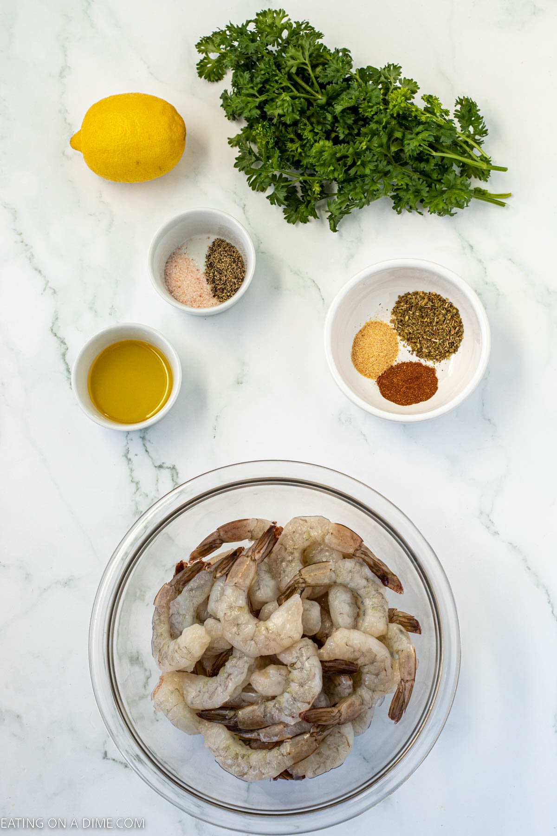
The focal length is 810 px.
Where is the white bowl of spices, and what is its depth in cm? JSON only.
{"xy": [407, 340], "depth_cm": 60.2}
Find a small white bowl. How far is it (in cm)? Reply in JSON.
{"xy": [380, 305], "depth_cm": 60.6}
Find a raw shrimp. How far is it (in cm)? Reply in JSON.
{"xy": [329, 538], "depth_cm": 50.3}
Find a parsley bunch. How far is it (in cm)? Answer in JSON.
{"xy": [339, 127], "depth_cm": 55.8}
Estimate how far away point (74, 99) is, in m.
0.607
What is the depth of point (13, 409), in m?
0.602
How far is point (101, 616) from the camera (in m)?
0.534
